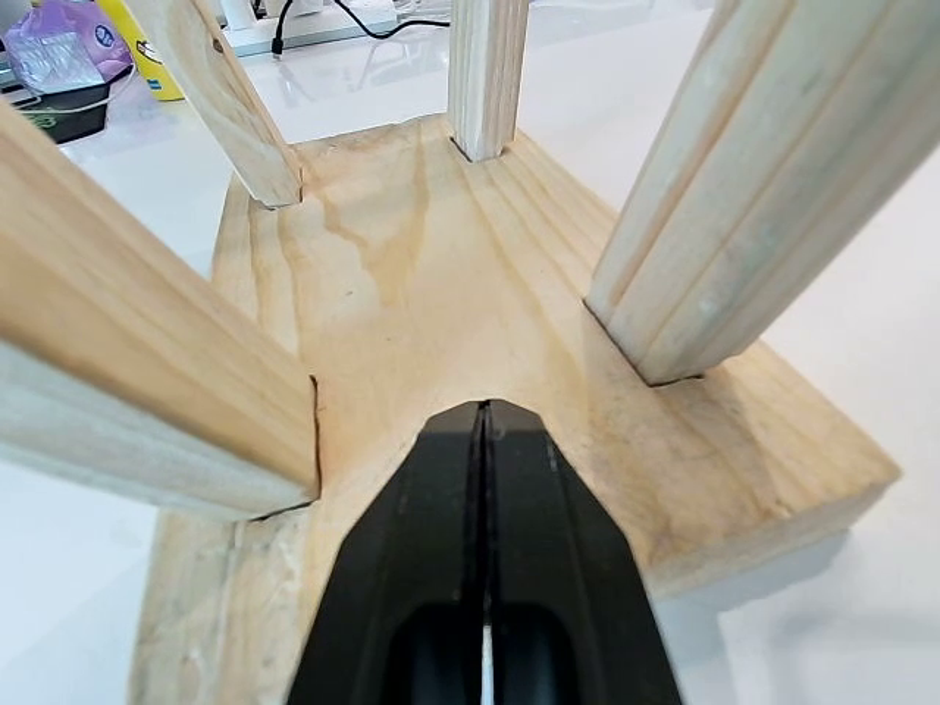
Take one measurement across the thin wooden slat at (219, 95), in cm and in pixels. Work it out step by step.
True size ≈ 2.5 cm
Opposite edges: (196, 110), (247, 78)
Apparent size = √((247 − 196)² + (110 − 78)²) = 60 px
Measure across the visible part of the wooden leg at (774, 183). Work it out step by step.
True size ≈ 4.2 cm
Opposite edges: (663, 131), (861, 225)
Apparent size = √((861 − 663)² + (225 − 131)²) = 219 px
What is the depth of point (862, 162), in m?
0.08
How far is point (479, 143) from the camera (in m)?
0.21
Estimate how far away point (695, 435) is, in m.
0.10
